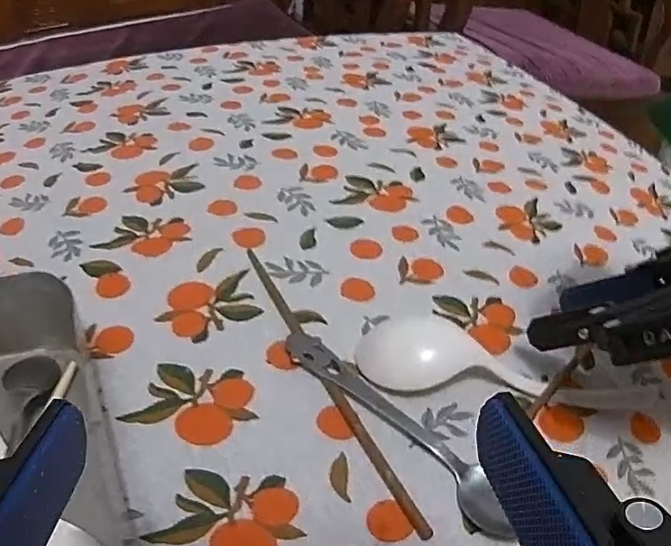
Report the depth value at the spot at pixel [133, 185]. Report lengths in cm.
Depth: 39.9 centimetres.

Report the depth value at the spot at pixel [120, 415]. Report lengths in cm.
Depth: 25.1 centimetres.

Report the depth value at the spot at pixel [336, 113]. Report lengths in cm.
Depth: 52.5 centimetres.

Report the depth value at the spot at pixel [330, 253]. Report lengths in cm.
Depth: 36.1 centimetres.

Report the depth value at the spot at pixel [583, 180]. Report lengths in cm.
Depth: 47.2 centimetres.

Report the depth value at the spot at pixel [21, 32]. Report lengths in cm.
Depth: 101.6 centimetres.

